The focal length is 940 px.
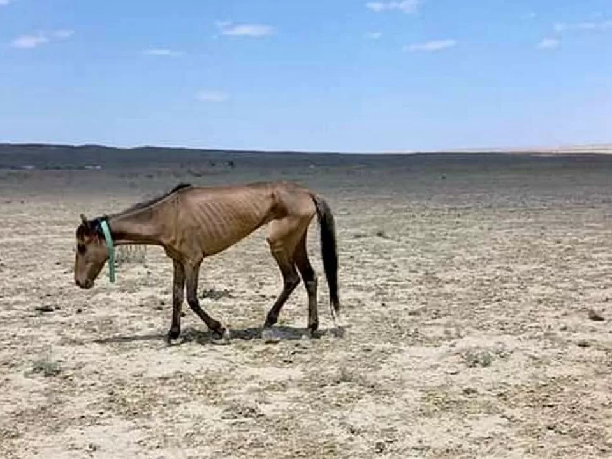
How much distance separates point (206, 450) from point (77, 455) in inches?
32.0

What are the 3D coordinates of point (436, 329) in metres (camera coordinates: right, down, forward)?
(1.29, 0.99, 9.32)

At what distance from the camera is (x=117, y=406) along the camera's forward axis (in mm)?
6826

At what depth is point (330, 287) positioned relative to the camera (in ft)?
30.6

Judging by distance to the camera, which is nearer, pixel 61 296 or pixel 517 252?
pixel 61 296

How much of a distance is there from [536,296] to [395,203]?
18118mm

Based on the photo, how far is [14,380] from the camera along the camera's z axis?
7588mm

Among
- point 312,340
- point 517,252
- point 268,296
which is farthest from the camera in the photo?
point 517,252

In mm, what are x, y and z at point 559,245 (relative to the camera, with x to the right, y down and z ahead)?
(4303, 276, 16135)

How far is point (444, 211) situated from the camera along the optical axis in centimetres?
2502

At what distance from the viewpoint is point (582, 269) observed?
13240 millimetres

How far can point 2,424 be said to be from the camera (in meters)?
6.43

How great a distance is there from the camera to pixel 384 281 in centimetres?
1257

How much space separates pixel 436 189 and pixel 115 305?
27.6 meters

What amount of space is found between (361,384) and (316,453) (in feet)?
5.02

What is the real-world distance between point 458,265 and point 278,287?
3128mm

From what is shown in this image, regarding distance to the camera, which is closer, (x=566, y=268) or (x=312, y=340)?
(x=312, y=340)

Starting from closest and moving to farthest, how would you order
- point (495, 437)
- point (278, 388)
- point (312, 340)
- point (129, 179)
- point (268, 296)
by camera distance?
point (495, 437)
point (278, 388)
point (312, 340)
point (268, 296)
point (129, 179)

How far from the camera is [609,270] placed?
1304 cm

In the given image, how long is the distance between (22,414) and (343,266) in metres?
7.97

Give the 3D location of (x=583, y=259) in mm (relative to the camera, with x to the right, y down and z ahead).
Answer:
(4172, 446, 14293)

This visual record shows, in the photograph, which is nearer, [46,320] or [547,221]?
[46,320]

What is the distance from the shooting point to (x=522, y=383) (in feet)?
24.0
